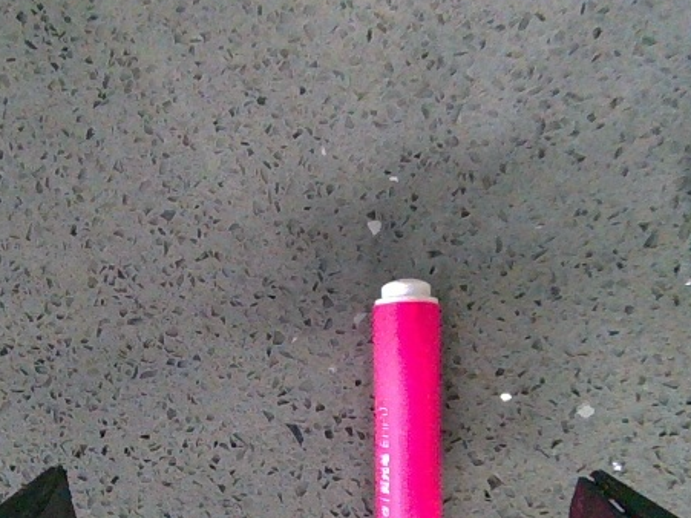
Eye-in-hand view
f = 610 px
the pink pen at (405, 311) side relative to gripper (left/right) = right
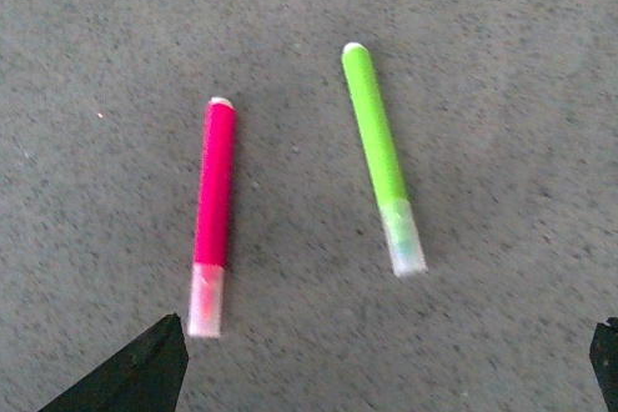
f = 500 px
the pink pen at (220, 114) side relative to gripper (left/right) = left
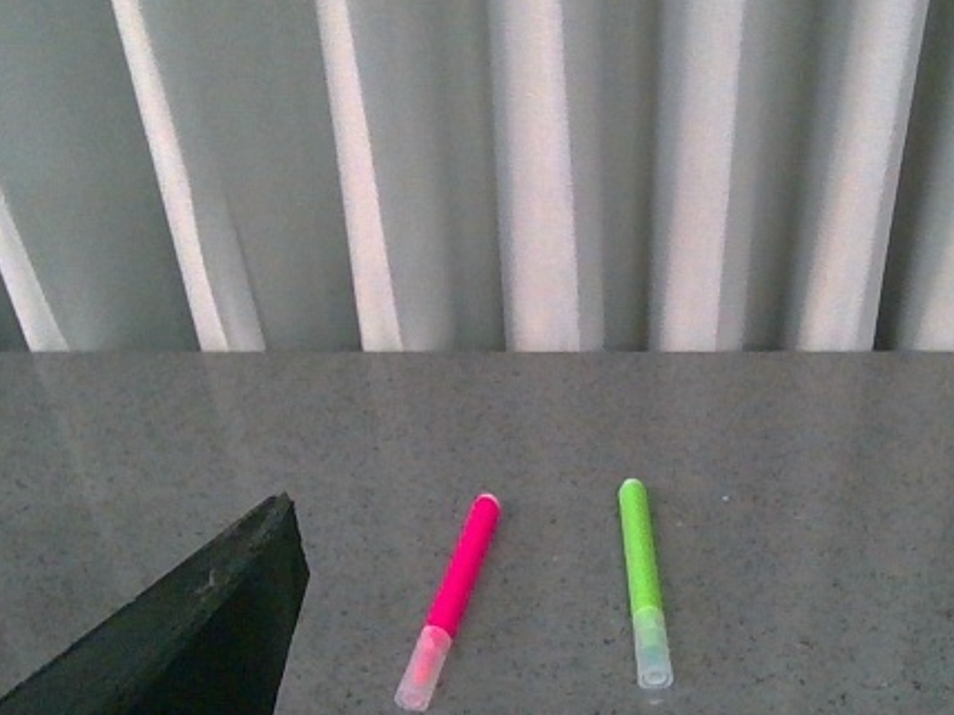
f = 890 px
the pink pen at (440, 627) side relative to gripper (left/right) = left
